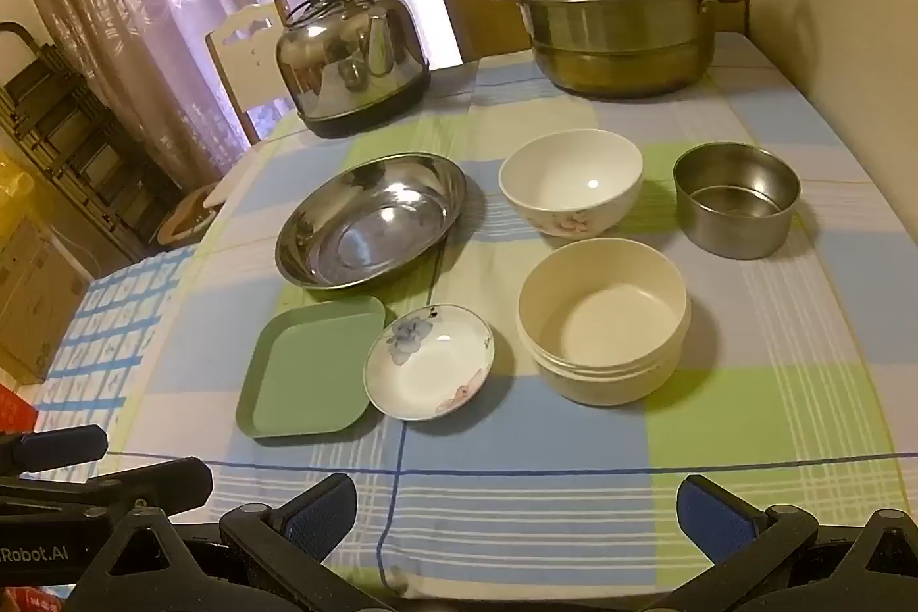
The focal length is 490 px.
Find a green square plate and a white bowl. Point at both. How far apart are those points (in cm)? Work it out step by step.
Green square plate: pixel (304, 385), depth ≈ 39.6 cm
White bowl: pixel (424, 367), depth ≈ 37.5 cm
Gap in the image plane ≈ 11.3 cm
Depth gap = 39.6 − 37.5 = 2.1 cm
Straight-line distance = √(gap in the image plane² + depth gap²) = √(11.3² + 2.1²) = 11.5 cm
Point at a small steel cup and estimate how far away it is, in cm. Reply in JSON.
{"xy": [735, 192], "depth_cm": 41.4}
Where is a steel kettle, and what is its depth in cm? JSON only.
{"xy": [351, 58], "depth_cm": 56.1}
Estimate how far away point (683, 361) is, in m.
0.332
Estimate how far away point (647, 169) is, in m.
0.465
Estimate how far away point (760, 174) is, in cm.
39.1
